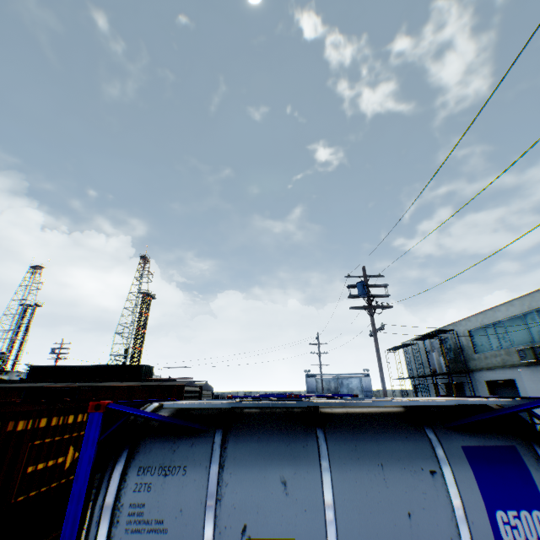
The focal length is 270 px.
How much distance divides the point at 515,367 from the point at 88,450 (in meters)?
30.3

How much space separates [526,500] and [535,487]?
23 centimetres

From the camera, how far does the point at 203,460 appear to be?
12.4 feet

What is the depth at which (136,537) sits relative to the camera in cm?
335

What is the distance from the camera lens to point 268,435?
402 centimetres

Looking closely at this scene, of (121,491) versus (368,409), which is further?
(368,409)

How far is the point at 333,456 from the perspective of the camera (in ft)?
12.4

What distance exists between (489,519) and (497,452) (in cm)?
82

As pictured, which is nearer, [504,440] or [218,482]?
[218,482]

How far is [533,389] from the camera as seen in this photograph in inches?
828

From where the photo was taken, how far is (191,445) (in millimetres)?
3910

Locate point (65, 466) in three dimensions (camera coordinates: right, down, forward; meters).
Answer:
(-4.94, 4.74, 6.52)

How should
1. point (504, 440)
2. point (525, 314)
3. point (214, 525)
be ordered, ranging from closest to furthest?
1. point (214, 525)
2. point (504, 440)
3. point (525, 314)

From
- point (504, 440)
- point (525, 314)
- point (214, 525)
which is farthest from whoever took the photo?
point (525, 314)

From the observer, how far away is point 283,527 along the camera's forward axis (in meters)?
3.36

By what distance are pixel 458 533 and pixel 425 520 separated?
39 centimetres

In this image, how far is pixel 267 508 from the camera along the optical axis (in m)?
3.45

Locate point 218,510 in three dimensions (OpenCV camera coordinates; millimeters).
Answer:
(-652, 3067, 3449)

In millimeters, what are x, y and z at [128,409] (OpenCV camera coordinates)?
(-2098, 2073, 4008)

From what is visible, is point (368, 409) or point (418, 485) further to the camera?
point (368, 409)

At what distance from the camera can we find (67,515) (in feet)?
11.2

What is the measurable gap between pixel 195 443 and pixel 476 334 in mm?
31901

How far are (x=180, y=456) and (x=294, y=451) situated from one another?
1.60 m
